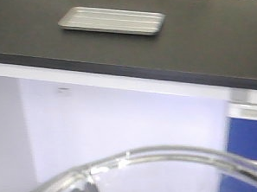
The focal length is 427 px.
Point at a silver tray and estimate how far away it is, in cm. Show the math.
Location: (111, 20)
Edges: (63, 17), (162, 25)
Apparent size = sqrt((162 - 63)^2 + (25 - 17)^2) = 99 px
Actual size ≈ 25.0 cm
Depth = focal length * actual size / apparent size = 427 * 25.0 / 99 = 107.8 cm
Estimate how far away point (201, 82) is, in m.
0.87
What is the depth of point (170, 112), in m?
1.36
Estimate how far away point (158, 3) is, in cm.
121.5
